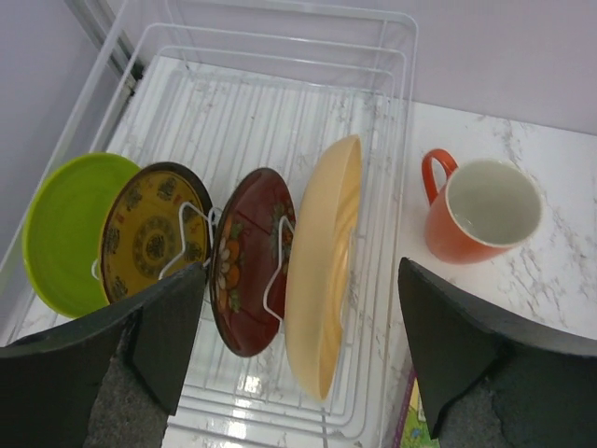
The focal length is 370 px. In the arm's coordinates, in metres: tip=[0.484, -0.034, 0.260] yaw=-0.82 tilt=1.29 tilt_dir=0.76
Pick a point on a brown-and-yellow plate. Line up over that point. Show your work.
Brown-and-yellow plate: pixel (140, 242)
Spot straight below the gripper: (303, 300)
Gap right in the image: about -0.142 m
Gap up in the image: about 0.068 m
Image right, in the arm's axes = (cos(yaw), sin(yaw)) = (cos(-0.82), sin(-0.82)) = (0.682, -0.731)
Image up, in the arm's axes = (-sin(yaw), cos(yaw)) = (0.731, 0.682)
Move = gap right * image right + gap up * image up = -0.142 * (0.682, -0.731) + 0.068 * (0.731, 0.682) = (-0.047, 0.150) m
New position = tip + move = (0.484, -0.034) + (-0.047, 0.150) = (0.437, 0.116) m
Length of the move = sqrt((-0.047)^2 + 0.150^2) = 0.157 m
Lined up already (within 0.02 m)? 0.157 >= 0.02, so no
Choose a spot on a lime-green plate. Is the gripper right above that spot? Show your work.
Lime-green plate: pixel (71, 204)
Spot straight below the gripper: (303, 300)
Gap right in the image: about -0.194 m
Gap up in the image: about 0.092 m
Image right, in the arm's axes = (cos(yaw), sin(yaw)) = (cos(-0.82), sin(-0.82)) = (0.682, -0.731)
Image up, in the arm's axes = (-sin(yaw), cos(yaw)) = (0.731, 0.682)
Move = gap right * image right + gap up * image up = -0.194 * (0.682, -0.731) + 0.092 * (0.731, 0.682) = (-0.065, 0.205) m
New position = tip + move = (0.484, -0.034) + (-0.065, 0.205) = (0.419, 0.171) m
Length of the move = sqrt((-0.065)^2 + 0.205^2) = 0.215 m
Lined up (within 0.02 m)? 0.215 >= 0.02, so no
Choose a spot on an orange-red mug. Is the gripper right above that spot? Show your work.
Orange-red mug: pixel (486, 210)
Spot straight below the gripper: (303, 300)
Gap right in the image: about 0.174 m
Gap up in the image: about 0.111 m
Image right, in the arm's axes = (cos(yaw), sin(yaw)) = (cos(-0.82), sin(-0.82)) = (0.682, -0.731)
Image up, in the arm's axes = (-sin(yaw), cos(yaw)) = (0.731, 0.682)
Move = gap right * image right + gap up * image up = 0.174 * (0.682, -0.731) + 0.111 * (0.731, 0.682) = (0.200, -0.051) m
New position = tip + move = (0.484, -0.034) + (0.200, -0.051) = (0.684, -0.085) m
Length of the move = sqrt(0.200^2 + (-0.051)^2) = 0.206 m
Lined up (within 0.02 m)? 0.206 >= 0.02, so no
